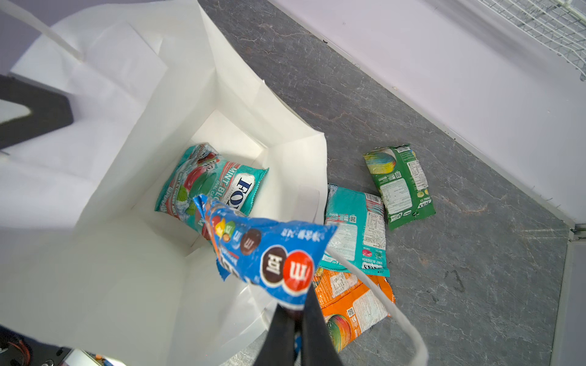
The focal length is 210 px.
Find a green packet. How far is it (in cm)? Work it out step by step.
Position in the image: (399, 184)
Edge pixels: (387, 147), (413, 219)
Apparent size = sqrt((413 - 387)**2 + (219 - 147)**2) = 77 px
True size ~ 15.5 cm
Depth = focal length * true size / apparent size = 210 * 15.5 / 77 = 42.3 cm
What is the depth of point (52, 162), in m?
0.12
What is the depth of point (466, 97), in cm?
46.6
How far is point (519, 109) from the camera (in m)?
0.43
